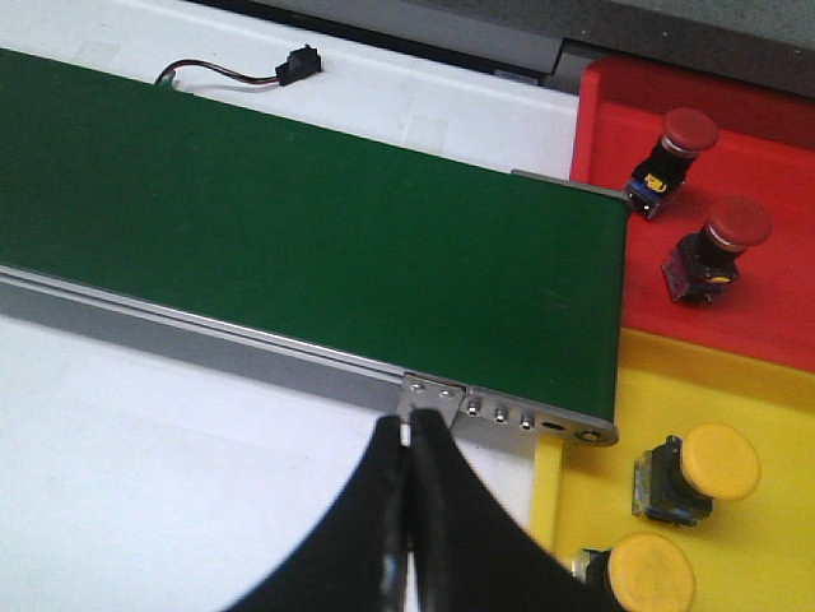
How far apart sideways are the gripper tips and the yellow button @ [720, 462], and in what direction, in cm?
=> 14.8 cm to the right
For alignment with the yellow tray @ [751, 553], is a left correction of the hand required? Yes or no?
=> no
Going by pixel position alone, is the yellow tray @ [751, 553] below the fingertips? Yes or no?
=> yes
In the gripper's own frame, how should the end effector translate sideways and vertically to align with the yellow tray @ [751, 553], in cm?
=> 19.3 cm to the right, 19.4 cm down
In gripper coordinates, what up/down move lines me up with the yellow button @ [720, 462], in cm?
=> 11.3 cm down
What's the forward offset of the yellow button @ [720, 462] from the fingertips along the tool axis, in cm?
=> 16.0 cm
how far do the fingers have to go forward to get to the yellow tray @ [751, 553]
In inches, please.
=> 7.4 in
